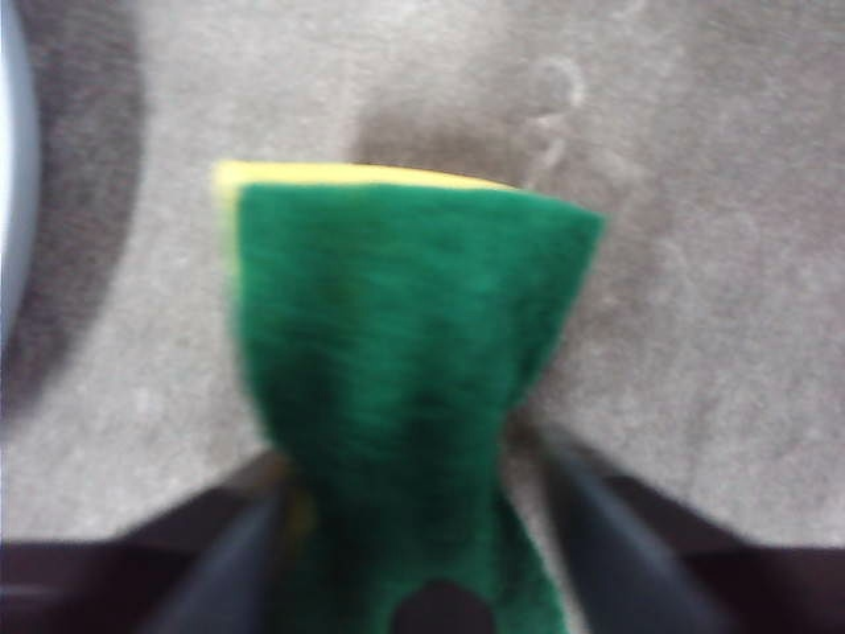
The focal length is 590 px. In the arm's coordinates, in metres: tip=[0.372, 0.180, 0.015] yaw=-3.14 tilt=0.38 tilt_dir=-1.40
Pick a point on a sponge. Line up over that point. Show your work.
Sponge: pixel (403, 296)
Where the gripper would land: (432, 430)
Gap right in the image ≈ -0.006 m
Gap up in the image ≈ 0.030 m
Image right, in the arm's axes = (cos(yaw), sin(yaw)) = (cos(-3.14), sin(-3.14)) = (-1.000, -0.002)
Image up, in the arm's axes = (-sin(yaw), cos(yaw)) = (0.002, -1.000)
Move = gap right × image right + gap up × image up = -0.006 × (-1.000, -0.002) + 0.030 × (0.002, -1.000) = (0.006, -0.030) m
Target = tip + move = (0.372, 0.180) + (0.006, -0.030) = (0.378, 0.150) m
Length of the move = √(0.006² + (-0.030)²) = 0.031 m
Lined up before moving (within 0.02 m)? 0.031 ≥ 0.02, so no
